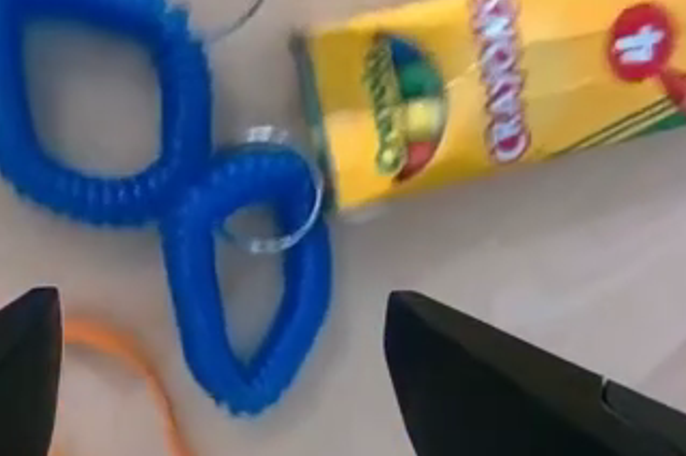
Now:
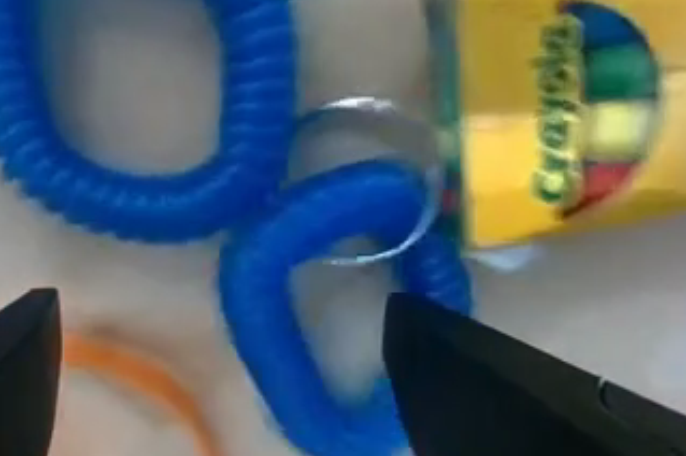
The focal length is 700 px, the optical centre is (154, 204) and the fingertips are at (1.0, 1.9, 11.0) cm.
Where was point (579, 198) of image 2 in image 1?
[404, 167]
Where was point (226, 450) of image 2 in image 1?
[181, 414]
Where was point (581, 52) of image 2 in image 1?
[393, 69]
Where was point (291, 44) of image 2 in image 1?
[206, 76]
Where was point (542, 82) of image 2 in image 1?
[372, 90]
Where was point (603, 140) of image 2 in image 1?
[414, 126]
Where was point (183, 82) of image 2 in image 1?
[132, 109]
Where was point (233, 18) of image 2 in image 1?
[165, 59]
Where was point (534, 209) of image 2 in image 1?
[376, 178]
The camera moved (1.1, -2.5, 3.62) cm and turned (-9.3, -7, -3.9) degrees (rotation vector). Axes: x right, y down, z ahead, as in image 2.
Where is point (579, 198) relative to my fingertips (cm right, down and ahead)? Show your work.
In image 1: (404, 167)
Lens distortion: small
Without the rotation = (404, 167) rotated by (9.3, 7, 3.9) degrees = (518, 67)
Disparity in y = 67 − 198 = -131 px
Pixels from centre = 67 − 204 = -137 px
Depth = (focal length × move down − pixels from centre × move ahead) ÷ disparity = (700 × (-2.5) − (-137) × 3.62) ÷ (-131) = (-1750 − (-495.94)) ÷ (-131) = -1254.06 ÷ (-131) = 9.6 cm
Right of the camera = (x − centre x) × depth ÷ focal length = (579 − 154) × 9.6 ÷ 700 = 5.8 cm
Down from the camera = (y − centre y) × depth ÷ focal length = (198 − 204) × 9.6 ÷ 700 = -0.1 cm
Offset = (right, down, depth) − fingertips = (5.8, -0.1, 9.6) − (1.0, 1.9, 11.0) = (4.8, -2.0, -1.4) cm
Between the fingers? no
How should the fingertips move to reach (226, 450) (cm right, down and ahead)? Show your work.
In image 1: (181, 414)
Lens distortion: small
Without the rotation = (181, 414) rotated by (9.3, 7, 3.9) degrees = (255, 301)
Disparity in y = 301 − 450 = -149 px
Pixels from centre = 301 − 204 = 97 px
Depth = (focal length × move down − pixels from centre × move ahead) ÷ disparity = (700 × (-2.5) − 97 × 3.62) ÷ (-149) = (-1750 − 351.14) ÷ (-149) = -2101.14 ÷ (-149) = 14.1 cm
Right of the camera = (x − centre x) × depth ÷ focal length = (226 − 154) × 14.1 ÷ 700 = 1.5 cm
Down from the camera = (y − centre y) × depth ÷ focal length = (450 − 204) × 14.1 ÷ 700 = 5.0 cm
Offset = (right, down, depth) − fingertips = (1.5, 5.0, 14.1) − (1.0, 1.9, 11.0) = (0.5, 3.1, 3.1) cm
Between the fingers? no
